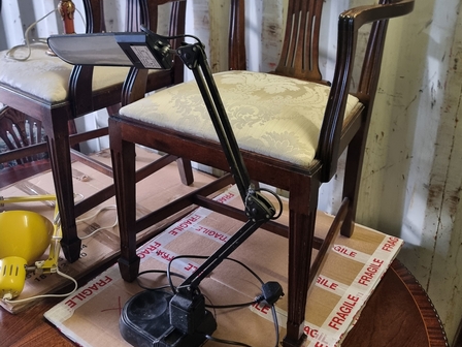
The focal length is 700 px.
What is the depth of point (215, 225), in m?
1.620
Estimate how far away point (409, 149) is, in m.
1.600
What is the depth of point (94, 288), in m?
1.400
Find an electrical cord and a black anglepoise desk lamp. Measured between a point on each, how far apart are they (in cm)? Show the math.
Electrical cord: pixel (265, 295), depth ≈ 132.9 cm
Black anglepoise desk lamp: pixel (188, 305), depth ≈ 120.8 cm
Difference in the image plane ≈ 13.6 cm
Depth difference = 132.9 - 120.8 = 12.1 cm
Straight-line distance = √(difference in the image plane² + depth difference²) = √(13.6² + 12.1²) = 18.2 cm
